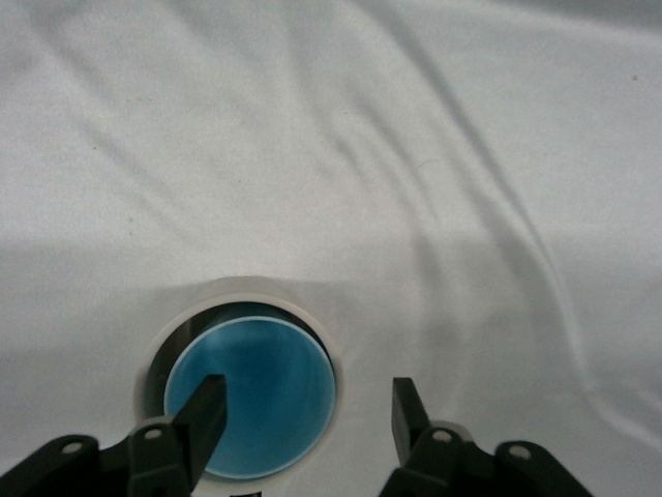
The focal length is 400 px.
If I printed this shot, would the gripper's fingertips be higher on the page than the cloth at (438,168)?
No.
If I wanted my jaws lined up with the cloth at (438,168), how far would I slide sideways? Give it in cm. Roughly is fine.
8 cm right.
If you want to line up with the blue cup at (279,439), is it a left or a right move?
Left.
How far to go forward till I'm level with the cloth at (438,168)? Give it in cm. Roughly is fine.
13 cm.
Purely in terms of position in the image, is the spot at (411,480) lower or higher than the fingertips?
Lower.
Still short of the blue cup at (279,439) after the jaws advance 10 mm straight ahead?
Yes.
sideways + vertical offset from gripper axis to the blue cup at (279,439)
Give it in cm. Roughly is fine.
2 cm left, then 3 cm down.
